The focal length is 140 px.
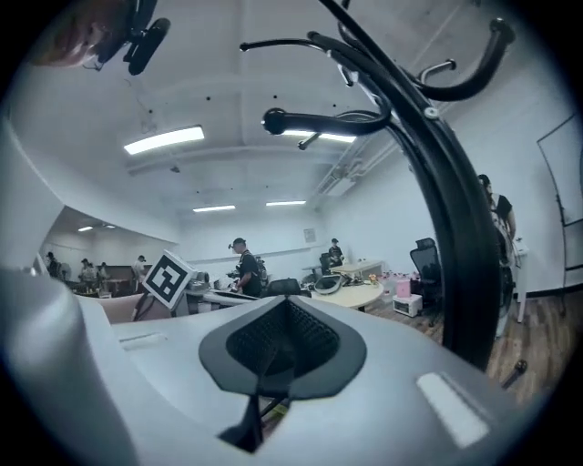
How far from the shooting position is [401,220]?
7.399 feet

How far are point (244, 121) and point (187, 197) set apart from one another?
2.970m

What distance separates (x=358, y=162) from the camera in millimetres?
2593

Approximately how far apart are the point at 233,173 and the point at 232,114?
150.2cm

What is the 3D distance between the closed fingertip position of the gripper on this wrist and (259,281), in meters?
2.079

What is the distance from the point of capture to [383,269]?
274.1cm

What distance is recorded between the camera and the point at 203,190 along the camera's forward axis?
11.562ft

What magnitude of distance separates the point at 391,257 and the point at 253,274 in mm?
2759

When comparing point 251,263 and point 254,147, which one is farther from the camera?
point 254,147

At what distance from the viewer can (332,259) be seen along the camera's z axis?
350.4 centimetres

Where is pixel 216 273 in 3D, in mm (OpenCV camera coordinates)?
(-2483, 1507, 4249)

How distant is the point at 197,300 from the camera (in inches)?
6.63

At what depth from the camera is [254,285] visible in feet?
6.367

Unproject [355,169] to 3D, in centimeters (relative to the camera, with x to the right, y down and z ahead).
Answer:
(141.9, -127.9, 266.5)

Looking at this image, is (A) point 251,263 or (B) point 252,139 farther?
(B) point 252,139

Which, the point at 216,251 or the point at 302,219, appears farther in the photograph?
the point at 302,219

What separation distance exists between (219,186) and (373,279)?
3979 millimetres

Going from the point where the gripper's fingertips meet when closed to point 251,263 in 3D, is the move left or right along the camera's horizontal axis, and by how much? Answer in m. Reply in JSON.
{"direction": "left", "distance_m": 0.555}

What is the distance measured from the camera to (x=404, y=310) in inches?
60.01

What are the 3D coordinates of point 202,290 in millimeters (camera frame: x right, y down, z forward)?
(-138, 98, 188)

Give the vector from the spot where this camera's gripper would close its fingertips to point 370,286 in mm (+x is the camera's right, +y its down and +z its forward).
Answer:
(935, 605, 1283)

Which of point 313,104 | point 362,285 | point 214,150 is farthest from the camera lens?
point 214,150

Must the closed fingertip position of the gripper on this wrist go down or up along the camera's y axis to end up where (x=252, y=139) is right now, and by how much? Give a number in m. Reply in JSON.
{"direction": "up", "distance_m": 1.798}

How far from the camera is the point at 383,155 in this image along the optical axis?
2026mm

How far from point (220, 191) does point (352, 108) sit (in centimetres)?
383.4

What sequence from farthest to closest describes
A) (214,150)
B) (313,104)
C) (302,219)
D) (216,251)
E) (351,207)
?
(302,219), (216,251), (351,207), (214,150), (313,104)

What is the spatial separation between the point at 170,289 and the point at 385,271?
3.532m
